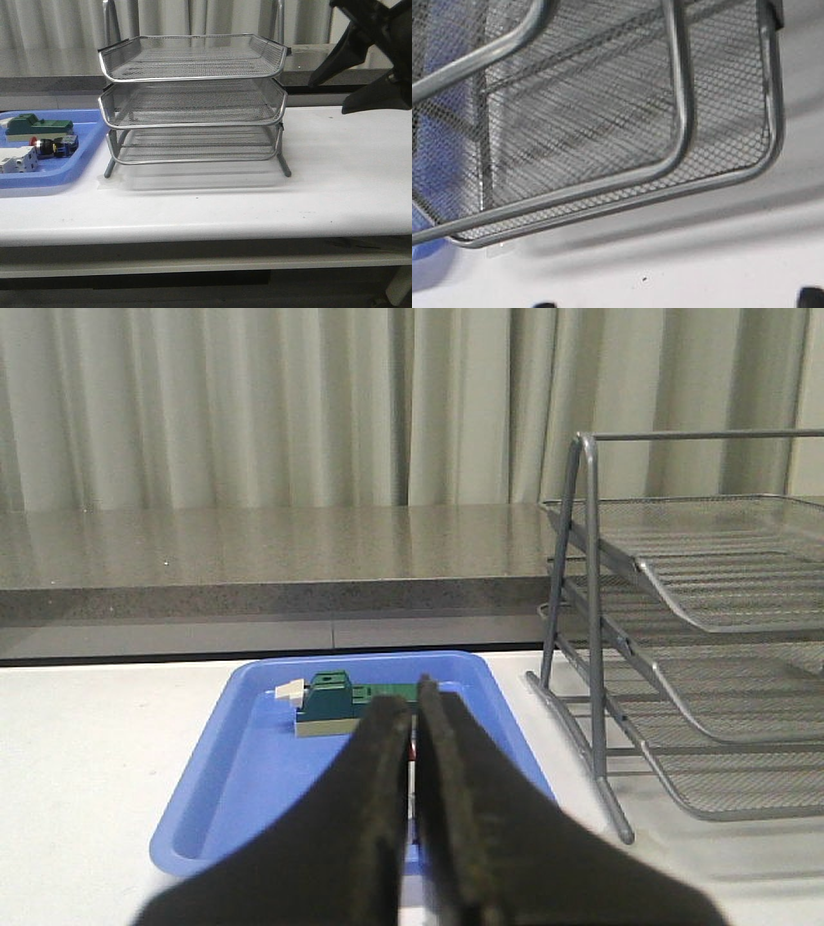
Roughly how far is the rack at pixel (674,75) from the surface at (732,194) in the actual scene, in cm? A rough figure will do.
roughly 13 centimetres

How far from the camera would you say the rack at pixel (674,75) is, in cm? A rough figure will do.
roughly 20 centimetres

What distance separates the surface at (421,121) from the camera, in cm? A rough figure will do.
roughly 42 centimetres

